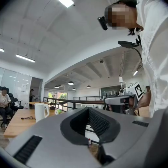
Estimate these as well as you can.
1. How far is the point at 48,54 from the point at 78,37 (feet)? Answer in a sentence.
The Euclidean distance from the point at 48,54 to the point at 78,37 measures 7.8 feet.
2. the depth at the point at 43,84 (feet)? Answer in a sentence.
The point at 43,84 appears at a camera distance of 10.9 feet.
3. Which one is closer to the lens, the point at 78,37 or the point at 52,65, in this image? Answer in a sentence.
Looking at the point at 78,37 and the point at 52,65, the camera sits closer to the point at 78,37.
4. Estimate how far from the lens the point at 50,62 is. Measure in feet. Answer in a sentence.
The distance from the camera to the point at 50,62 is 11.5 feet.
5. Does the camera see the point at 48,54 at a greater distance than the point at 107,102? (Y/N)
Y.
